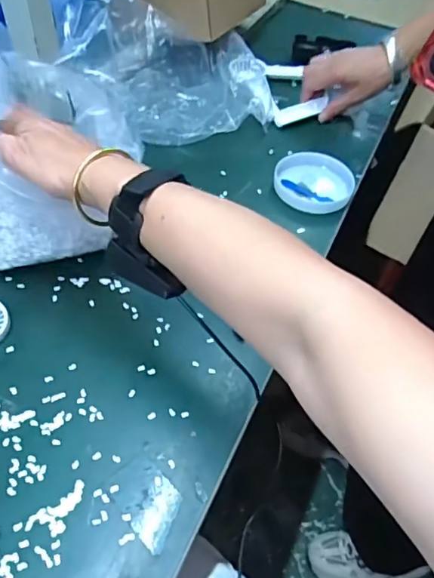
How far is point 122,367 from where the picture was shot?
1.533ft

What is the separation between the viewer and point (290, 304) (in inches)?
11.10

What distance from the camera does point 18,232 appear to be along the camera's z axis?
50.7 centimetres

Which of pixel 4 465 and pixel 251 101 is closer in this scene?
pixel 4 465

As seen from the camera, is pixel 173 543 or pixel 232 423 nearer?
pixel 173 543

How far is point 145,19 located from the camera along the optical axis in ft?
2.473

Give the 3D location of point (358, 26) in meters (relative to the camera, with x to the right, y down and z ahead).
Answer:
(0.268, -0.495, 0.970)

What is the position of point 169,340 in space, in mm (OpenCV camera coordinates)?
(-47, 52, 490)

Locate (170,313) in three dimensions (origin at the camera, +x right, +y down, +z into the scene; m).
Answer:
(-0.048, 0.026, 0.509)

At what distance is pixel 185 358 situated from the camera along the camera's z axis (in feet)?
1.568

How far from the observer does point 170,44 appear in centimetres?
76.9

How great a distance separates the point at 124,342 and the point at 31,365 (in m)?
0.088

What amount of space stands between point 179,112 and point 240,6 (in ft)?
0.737

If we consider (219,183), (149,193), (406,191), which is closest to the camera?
(149,193)

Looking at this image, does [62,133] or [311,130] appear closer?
[62,133]

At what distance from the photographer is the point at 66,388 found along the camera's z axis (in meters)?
0.449

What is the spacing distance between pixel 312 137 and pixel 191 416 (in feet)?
1.541

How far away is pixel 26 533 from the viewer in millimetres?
371

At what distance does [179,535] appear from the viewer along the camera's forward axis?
37.5 centimetres

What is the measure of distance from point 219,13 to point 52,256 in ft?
1.584

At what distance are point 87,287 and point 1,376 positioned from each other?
0.413 ft

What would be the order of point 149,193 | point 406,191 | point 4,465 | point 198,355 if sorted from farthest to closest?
point 406,191
point 198,355
point 4,465
point 149,193

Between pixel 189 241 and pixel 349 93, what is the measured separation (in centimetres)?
51.6
